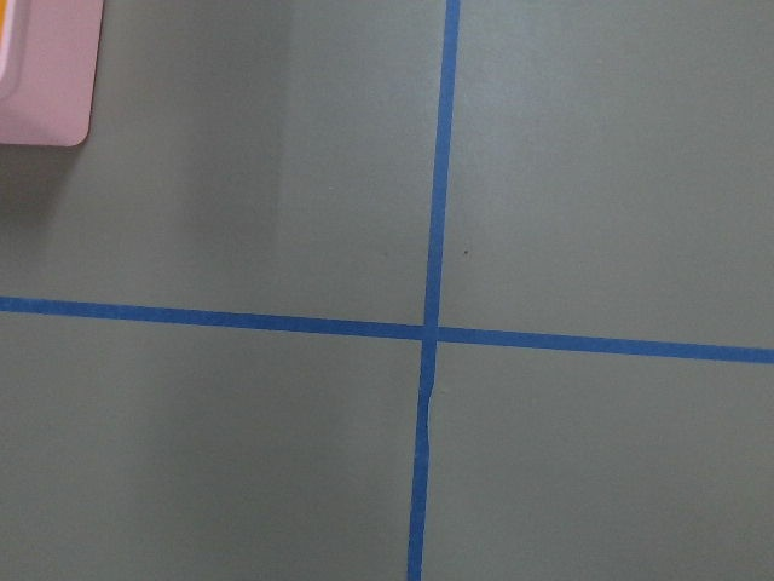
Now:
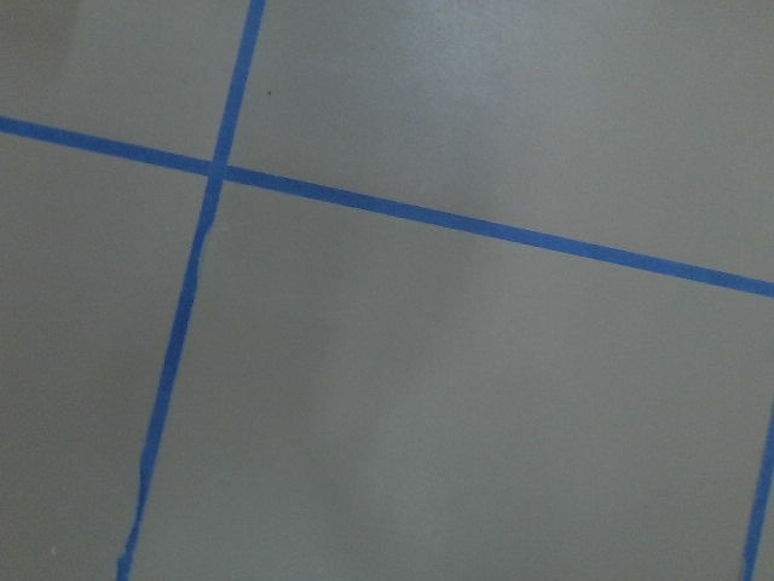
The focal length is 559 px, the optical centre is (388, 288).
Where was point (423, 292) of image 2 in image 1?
[646, 421]
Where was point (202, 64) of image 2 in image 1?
[399, 236]
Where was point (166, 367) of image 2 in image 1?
[411, 534]
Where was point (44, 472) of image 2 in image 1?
out of view
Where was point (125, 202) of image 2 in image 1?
[348, 378]
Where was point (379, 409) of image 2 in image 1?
[624, 546]
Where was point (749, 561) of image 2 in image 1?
out of view
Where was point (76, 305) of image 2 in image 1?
[317, 485]
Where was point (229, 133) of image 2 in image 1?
[434, 297]
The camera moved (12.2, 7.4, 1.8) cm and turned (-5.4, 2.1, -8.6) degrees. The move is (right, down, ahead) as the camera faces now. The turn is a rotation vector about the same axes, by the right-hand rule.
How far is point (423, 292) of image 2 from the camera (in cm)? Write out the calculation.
Match in image 1: (646, 421)
Lens distortion: small
Without the rotation = (646, 421) rotated by (5.4, -2.1, 8.6) degrees = (599, 399)
Parallax in x = 599 − 423 = 176 px
Pixels from centre = 599 − 388 = 211 px
Depth = (focal length × move right − pixels from centre × move ahead) / parallax = (559 × 12.2 − 211 × 1.8) / 176 = (6819.8 − 379.8) / 176 = 6440 / 176 = 36.6 cm
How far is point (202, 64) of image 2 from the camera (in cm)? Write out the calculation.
Match in image 1: (399, 236)
Lens distortion: small
Without the rotation = (399, 236) rotated by (5.4, -2.1, 8.6) degrees = (390, 183)
Parallax in x = 390 − 202 = 188 px
Pixels from centre = 390 − 388 = 2 px
Depth = (focal length × move right − pixels from centre × move ahead) / parallax = (559 × 12.2 − 2 × 1.8) / 188 = (6819.8 − 3.6) / 188 = 6816.2 / 188 = 36.3 cm
